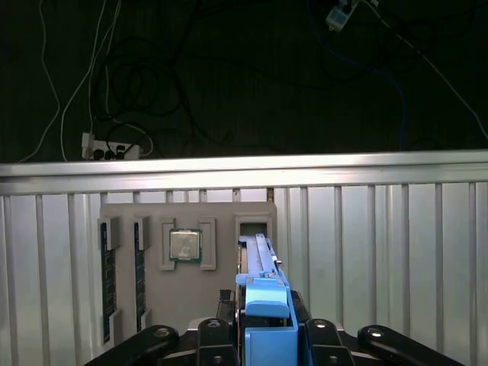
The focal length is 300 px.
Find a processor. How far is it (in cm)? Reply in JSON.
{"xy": [184, 245], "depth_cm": 33.9}
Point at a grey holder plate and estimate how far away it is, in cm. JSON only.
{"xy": [191, 306], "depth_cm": 35.3}
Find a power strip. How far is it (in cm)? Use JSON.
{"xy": [107, 146], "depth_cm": 118.0}
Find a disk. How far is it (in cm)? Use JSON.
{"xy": [258, 255], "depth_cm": 19.9}
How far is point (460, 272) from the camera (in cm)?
35.6
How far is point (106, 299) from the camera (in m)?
0.33
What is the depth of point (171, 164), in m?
0.36
